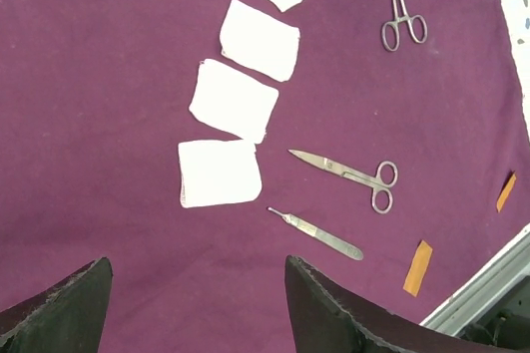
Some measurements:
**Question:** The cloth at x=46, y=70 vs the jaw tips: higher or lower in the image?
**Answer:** In the image, the cloth at x=46, y=70 appears higher than the jaw tips.

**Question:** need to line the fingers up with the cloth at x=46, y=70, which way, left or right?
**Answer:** Left!

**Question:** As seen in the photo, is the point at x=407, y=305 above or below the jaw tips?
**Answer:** In the photo, the point at x=407, y=305 is below the jaw tips.

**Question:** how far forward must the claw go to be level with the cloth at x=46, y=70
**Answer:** I'd say 14.2 centimetres.

